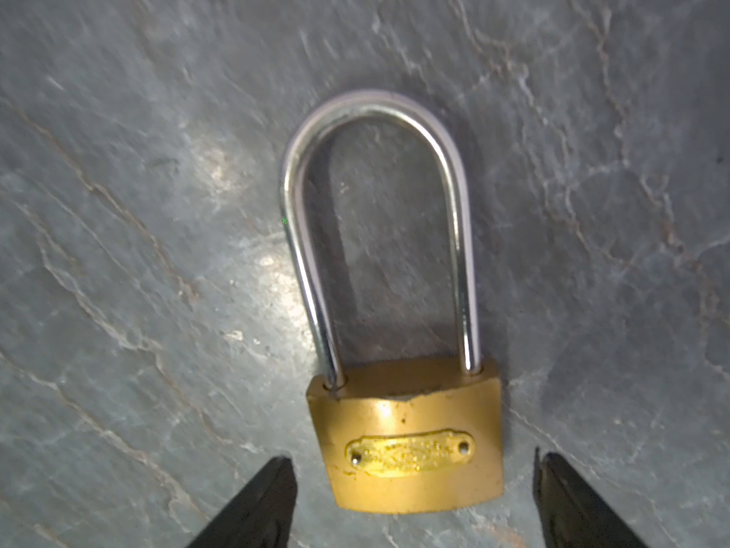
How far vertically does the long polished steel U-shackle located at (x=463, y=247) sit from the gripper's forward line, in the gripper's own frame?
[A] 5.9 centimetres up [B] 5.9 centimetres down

A

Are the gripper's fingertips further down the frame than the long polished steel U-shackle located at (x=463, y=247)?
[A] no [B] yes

B

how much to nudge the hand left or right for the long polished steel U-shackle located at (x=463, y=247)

1.5 centimetres to the right

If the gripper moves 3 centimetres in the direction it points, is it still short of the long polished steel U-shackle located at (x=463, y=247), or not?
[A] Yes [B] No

B

